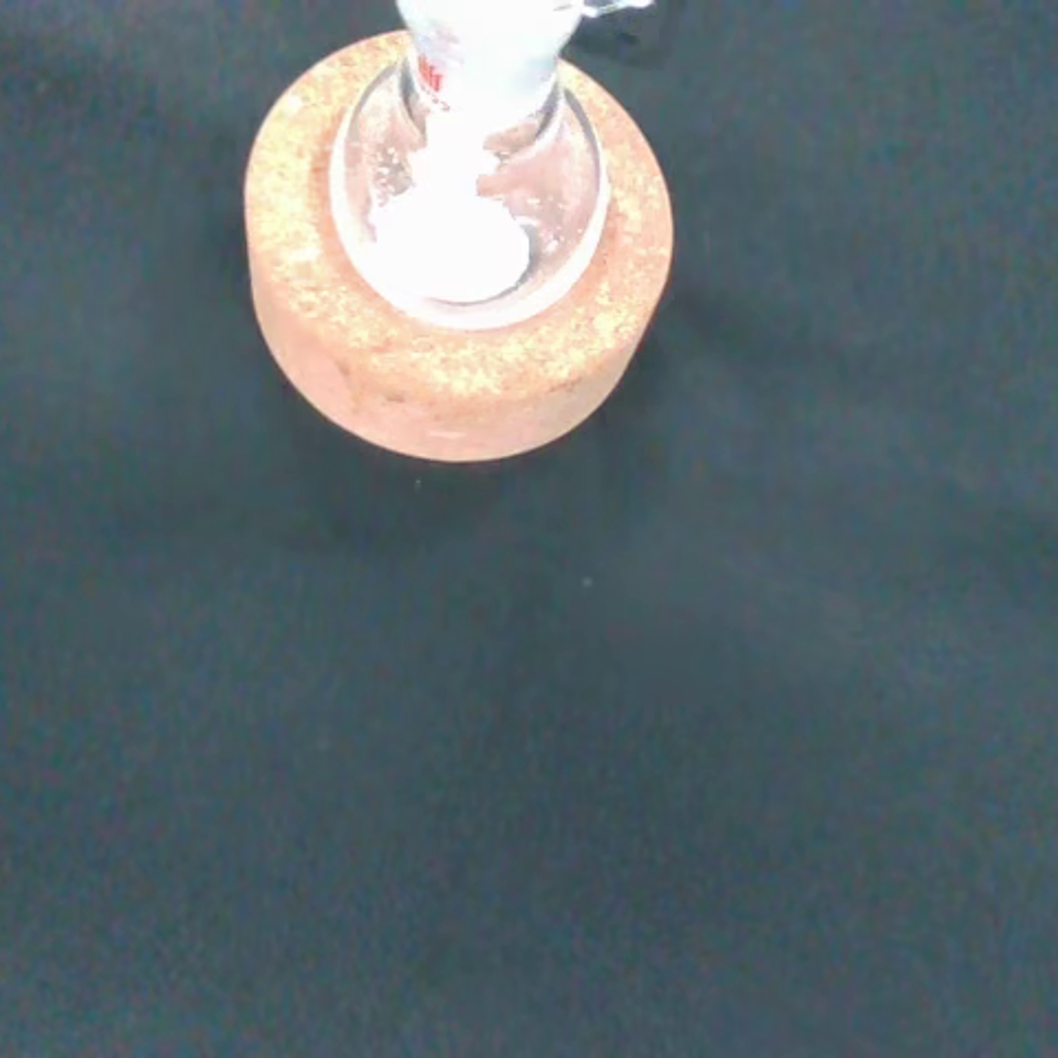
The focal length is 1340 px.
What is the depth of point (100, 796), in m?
0.23
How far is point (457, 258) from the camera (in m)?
0.24
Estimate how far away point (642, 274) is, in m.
0.25
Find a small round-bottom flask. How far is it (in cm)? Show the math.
Location: (470, 192)
Edge pixels: (331, 165), (602, 165)
Size in pixels = 602 - 331 = 271 px
Real size ≈ 4.8 cm
Distance from the camera = focal length * real size / size in pixels = 1340 * 4.8 / 271 = 23.7 cm
